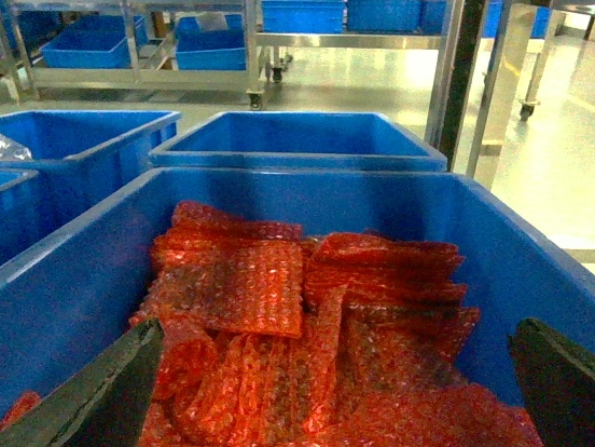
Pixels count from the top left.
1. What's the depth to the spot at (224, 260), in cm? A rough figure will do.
41 cm
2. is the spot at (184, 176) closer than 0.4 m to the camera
No
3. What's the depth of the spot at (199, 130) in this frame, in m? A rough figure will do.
0.71 m
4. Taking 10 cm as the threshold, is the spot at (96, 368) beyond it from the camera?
No
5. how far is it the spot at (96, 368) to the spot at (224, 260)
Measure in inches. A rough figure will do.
13 in
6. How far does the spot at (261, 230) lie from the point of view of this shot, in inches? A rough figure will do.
18 in
